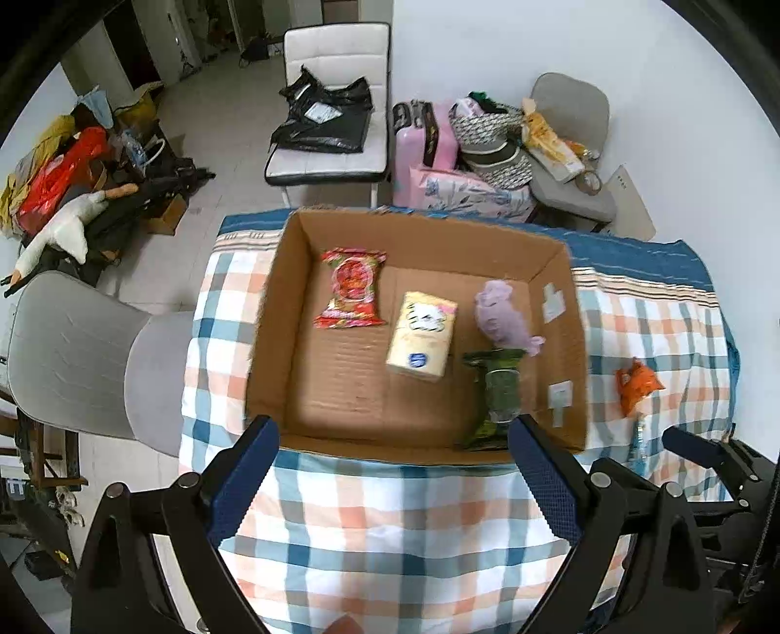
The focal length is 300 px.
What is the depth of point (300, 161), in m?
0.873
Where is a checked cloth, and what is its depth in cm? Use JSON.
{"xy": [404, 549], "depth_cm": 28.6}
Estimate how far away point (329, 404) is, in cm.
34.2
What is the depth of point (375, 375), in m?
0.357
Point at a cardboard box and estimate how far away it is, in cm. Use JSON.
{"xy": [331, 395], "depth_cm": 34.6}
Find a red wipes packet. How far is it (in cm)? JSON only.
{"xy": [356, 267], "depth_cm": 36.9}
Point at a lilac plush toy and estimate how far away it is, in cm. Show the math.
Position in the image: (502, 324)
Edge pixels: (483, 289), (521, 349)
Span in pixels = √((521 − 483)² + (349 − 289)²) = 71 px
Actual span ≈ 8.7 cm
Depth = focal length × actual span / span in pixels = 300 × 8.7 / 71 = 36.8 cm
